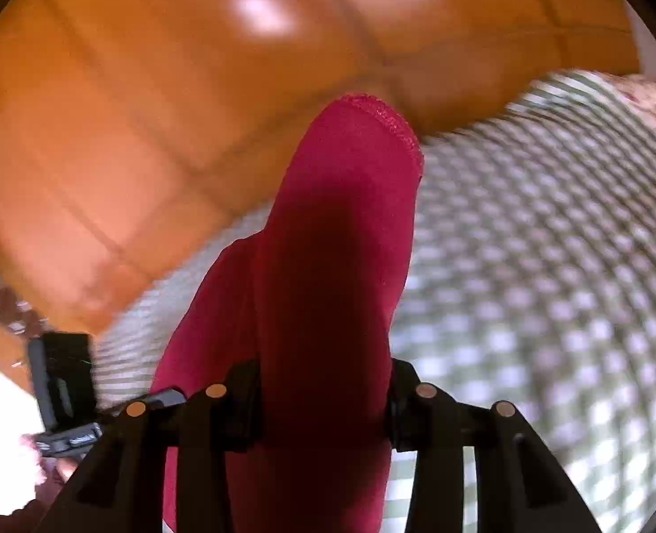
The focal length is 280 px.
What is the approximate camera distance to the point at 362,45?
0.308 metres

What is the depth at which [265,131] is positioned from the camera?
41.5 cm

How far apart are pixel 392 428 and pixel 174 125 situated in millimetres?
532

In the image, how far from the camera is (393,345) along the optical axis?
184mm

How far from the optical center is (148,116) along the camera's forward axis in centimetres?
36.7

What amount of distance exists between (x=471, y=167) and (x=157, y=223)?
2.086 feet

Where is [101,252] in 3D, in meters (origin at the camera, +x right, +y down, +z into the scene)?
(-0.676, -0.044, 0.607)

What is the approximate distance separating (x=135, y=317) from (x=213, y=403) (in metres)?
0.652

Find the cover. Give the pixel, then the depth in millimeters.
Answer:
[540, 263], 166 millimeters

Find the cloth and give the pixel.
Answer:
(345, 250)

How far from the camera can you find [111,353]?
1.686 ft

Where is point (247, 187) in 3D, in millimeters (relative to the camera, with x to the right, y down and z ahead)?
(-154, -152, 494)

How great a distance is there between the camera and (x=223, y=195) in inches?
19.88

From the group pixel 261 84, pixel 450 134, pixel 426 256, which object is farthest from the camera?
pixel 261 84

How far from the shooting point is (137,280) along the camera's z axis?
2.260ft

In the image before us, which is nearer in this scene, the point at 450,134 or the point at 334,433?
the point at 334,433

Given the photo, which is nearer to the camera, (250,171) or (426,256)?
(426,256)

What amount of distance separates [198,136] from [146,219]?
0.873ft

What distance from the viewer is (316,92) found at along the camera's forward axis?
0.368m
